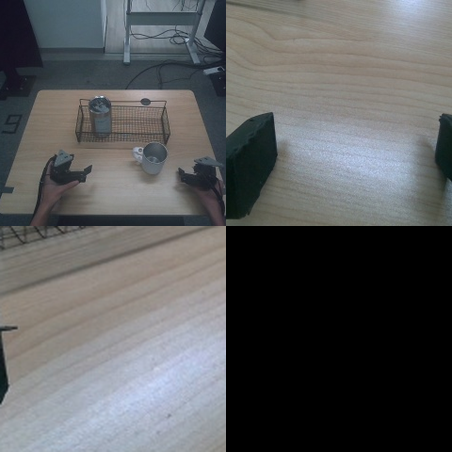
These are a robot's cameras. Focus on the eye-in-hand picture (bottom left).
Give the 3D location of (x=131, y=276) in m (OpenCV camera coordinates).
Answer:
(0.011, -0.038, 0.211)

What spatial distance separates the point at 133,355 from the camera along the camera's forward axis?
0.179 metres

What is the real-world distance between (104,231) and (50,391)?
12.0cm

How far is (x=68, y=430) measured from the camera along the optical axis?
0.507 feet

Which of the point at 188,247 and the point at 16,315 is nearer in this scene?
the point at 16,315

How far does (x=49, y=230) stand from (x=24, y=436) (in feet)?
0.443

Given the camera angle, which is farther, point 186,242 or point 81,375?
point 186,242

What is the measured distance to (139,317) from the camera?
194mm

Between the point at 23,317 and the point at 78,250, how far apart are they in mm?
60

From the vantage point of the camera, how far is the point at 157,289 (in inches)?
8.16

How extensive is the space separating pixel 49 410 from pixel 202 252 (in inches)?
5.72

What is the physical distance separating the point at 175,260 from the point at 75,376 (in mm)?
105

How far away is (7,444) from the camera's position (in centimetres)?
14.8

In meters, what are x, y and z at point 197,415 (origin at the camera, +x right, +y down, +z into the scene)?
(0.040, 0.036, 0.164)

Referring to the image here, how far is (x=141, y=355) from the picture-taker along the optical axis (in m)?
0.180

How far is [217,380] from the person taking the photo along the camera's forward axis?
0.576 feet

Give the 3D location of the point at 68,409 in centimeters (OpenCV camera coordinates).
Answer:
(-2.0, 3.2, 16.0)

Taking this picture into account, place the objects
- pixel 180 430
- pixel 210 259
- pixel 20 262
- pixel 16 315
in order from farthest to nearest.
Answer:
pixel 210 259, pixel 20 262, pixel 16 315, pixel 180 430

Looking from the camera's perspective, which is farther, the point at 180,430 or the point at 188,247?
the point at 188,247

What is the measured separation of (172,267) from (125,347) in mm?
70

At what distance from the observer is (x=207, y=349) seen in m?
0.186

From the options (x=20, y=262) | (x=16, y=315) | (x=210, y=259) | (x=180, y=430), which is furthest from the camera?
(x=210, y=259)

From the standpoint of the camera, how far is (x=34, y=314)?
0.616 ft
